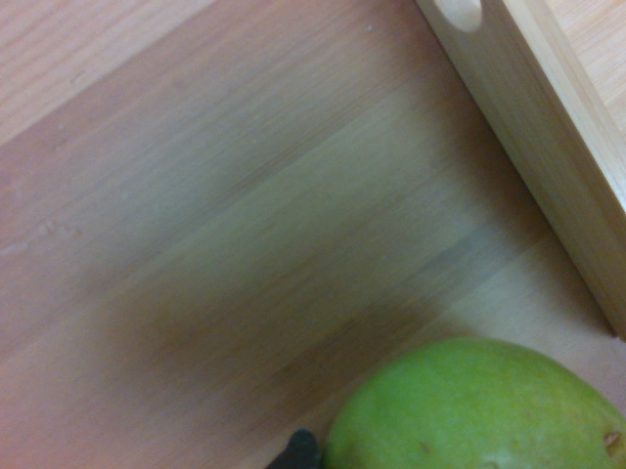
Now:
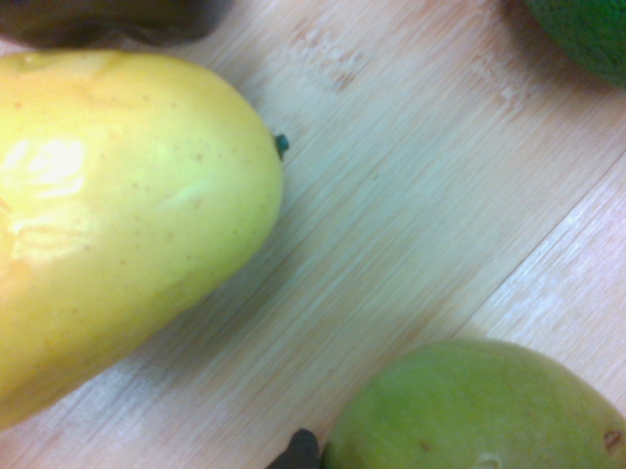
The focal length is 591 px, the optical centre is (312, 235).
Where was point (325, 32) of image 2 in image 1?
out of view
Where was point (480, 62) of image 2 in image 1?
out of view
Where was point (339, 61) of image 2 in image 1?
out of view
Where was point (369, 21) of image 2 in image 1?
out of view
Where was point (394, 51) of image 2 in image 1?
out of view
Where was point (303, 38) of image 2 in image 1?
out of view
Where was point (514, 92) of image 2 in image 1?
out of view
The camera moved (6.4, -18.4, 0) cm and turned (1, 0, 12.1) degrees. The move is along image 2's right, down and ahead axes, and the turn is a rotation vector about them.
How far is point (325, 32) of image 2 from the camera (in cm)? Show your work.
Match in image 1: out of view, so can't triangulate
Estimated depth ≈ 15.6 cm
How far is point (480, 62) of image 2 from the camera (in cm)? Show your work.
Match in image 1: out of view, so can't triangulate
Estimated depth ≈ 16.1 cm
